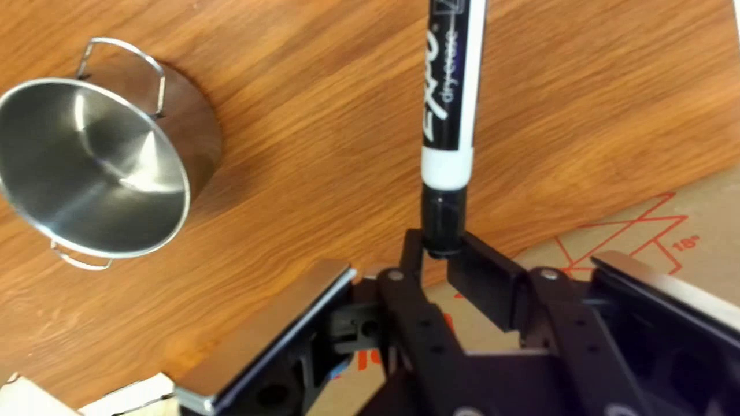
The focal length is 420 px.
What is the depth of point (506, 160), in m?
0.269
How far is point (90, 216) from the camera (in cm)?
24.5
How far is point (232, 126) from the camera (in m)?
0.264
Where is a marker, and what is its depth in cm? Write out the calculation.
Pixel: (448, 110)
Edge pixels: (423, 124), (473, 129)
Size in the image = √((473 - 423)² + (129 - 124)²) = 50 px
Actual size ≈ 1.6 cm
Distance = focal length · actual size / size in the image = 420 · 1.6 / 50 = 13.4 cm
